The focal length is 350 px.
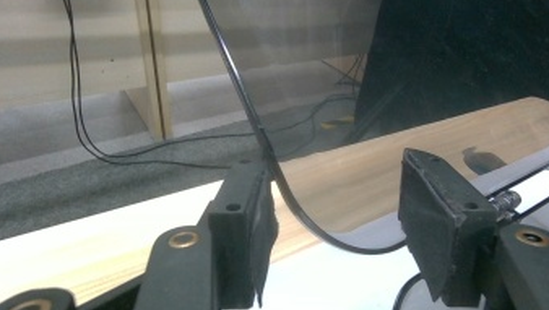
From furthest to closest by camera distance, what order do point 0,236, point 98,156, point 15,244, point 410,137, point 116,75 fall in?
point 98,156 > point 116,75 > point 0,236 > point 15,244 > point 410,137

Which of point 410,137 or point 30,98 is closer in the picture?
point 410,137

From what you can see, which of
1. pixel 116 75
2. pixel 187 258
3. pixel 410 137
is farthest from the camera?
pixel 116 75

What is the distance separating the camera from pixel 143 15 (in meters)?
1.135

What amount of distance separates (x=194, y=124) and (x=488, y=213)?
1542mm

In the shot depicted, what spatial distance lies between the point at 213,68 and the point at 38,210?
739mm

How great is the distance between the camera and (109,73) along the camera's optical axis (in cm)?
117.6

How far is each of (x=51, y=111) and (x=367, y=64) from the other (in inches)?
65.42

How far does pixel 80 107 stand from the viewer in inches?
49.47

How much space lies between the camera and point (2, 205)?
113.1 centimetres

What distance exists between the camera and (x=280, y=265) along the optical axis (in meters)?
0.201

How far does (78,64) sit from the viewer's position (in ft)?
3.631

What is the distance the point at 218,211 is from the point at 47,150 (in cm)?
150.4

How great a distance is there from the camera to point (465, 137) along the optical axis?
6.97 inches

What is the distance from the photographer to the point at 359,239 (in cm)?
10.6

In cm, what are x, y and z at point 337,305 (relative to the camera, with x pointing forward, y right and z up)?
(18.3, 3.3, -8.0)

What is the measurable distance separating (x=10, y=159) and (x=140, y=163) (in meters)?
0.424

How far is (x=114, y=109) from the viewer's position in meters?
1.560

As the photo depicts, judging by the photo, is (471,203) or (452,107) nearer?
(471,203)

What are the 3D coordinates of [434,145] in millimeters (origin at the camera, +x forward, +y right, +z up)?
(171, 80, 5)

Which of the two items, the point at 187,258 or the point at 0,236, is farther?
the point at 0,236

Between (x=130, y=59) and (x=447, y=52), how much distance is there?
1.174 metres

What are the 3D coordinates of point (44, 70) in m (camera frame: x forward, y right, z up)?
(1.075, -0.663, 0.245)
